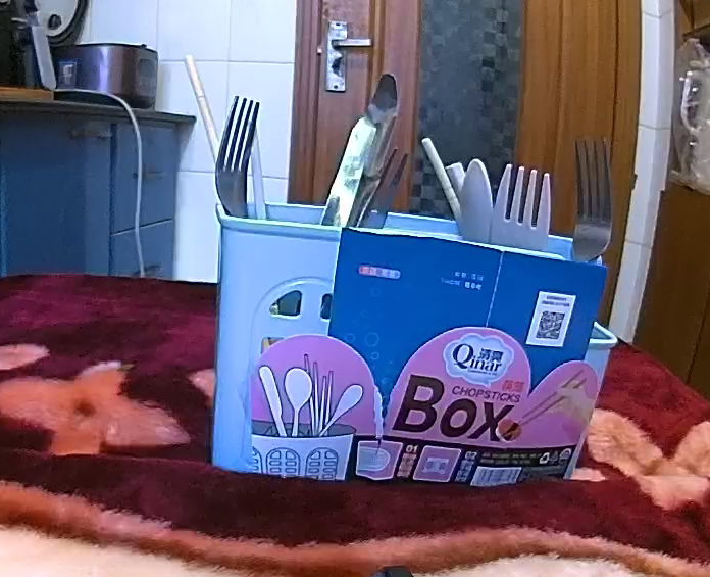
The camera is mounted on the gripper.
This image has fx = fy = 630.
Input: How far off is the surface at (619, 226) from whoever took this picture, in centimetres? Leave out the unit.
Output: 152.3
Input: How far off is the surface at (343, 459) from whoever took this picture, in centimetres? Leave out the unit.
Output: 26.2
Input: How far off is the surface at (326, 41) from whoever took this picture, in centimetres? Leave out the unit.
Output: 148.4
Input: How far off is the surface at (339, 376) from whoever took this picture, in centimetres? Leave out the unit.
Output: 24.7
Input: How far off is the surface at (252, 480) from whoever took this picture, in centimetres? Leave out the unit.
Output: 24.7
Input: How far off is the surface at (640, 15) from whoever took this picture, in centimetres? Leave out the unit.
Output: 141.4
